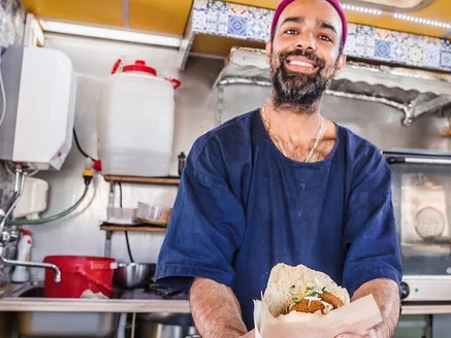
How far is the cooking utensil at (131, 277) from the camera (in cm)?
253.9
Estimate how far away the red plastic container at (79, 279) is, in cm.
225.8
